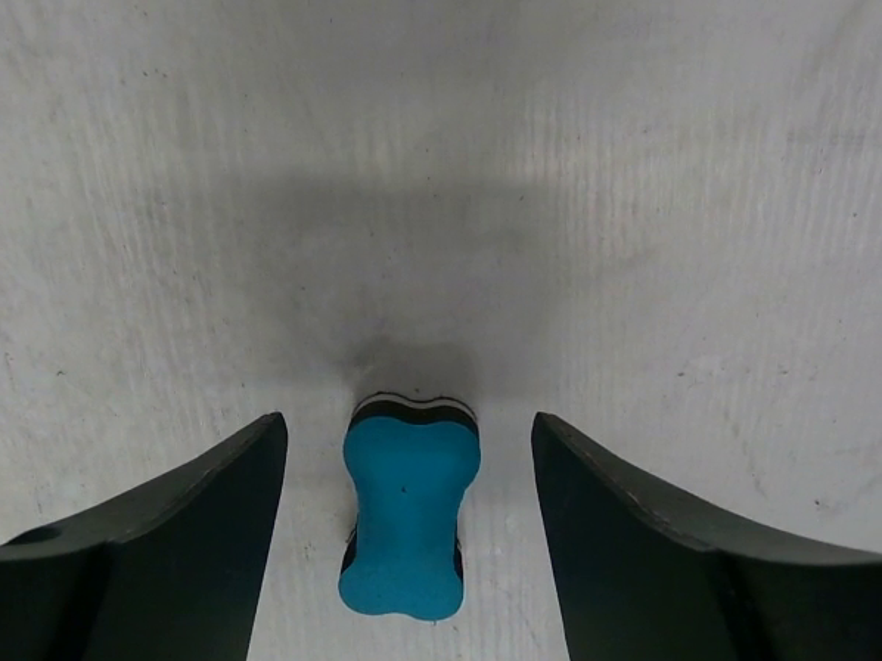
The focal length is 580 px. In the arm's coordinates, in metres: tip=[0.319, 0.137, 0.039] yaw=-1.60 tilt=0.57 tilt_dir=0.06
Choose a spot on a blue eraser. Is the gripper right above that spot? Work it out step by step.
Blue eraser: at (412, 453)
Spot straight below the gripper: (410, 407)
Offset right in the image ≈ 0.001 m
Offset up in the image ≈ -0.012 m
Image right, in the arm's axes = (cos(yaw), sin(yaw)) = (cos(-1.60), sin(-1.60)) = (-0.029, -1.000)
Image up, in the arm's axes = (-sin(yaw), cos(yaw)) = (1.000, -0.029)
Move = offset right × image right + offset up × image up = 0.001 × (-0.029, -1.000) + (-0.012) × (1.000, -0.029) = (-0.012, -0.001) m
Goal = tip + move = (0.319, 0.137) + (-0.012, -0.001) = (0.307, 0.136) m
Length of the move = √((-0.012)² + (-0.001)²) = 0.012 m
Lined up (within 0.02 m)? 0.012 < 0.02, so yes
